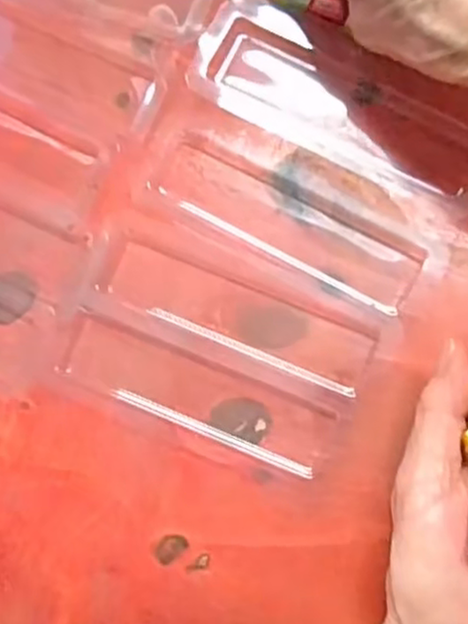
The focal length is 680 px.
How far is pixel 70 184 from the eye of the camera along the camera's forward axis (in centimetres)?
31.9

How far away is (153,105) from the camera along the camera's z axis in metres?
0.318

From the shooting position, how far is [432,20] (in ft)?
0.753

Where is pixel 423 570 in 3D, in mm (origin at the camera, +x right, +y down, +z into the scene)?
(64, 87, 220)

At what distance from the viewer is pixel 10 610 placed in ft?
0.970

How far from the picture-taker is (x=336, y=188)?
0.989ft

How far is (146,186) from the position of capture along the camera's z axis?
1.026 ft

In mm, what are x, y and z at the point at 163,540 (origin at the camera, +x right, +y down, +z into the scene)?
(-30, 100, 290)

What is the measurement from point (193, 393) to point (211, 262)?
0.195 ft

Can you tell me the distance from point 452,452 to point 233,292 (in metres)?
0.119

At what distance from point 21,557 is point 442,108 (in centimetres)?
27.0

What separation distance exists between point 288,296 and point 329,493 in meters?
0.086

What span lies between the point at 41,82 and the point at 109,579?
23.0 centimetres

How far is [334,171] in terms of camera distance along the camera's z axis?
0.303m

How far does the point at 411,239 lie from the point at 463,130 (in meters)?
0.052

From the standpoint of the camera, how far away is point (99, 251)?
1.021 ft

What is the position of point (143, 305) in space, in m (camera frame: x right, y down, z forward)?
(-0.040, -0.002, 0.306)

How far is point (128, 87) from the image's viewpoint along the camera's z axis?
322 mm
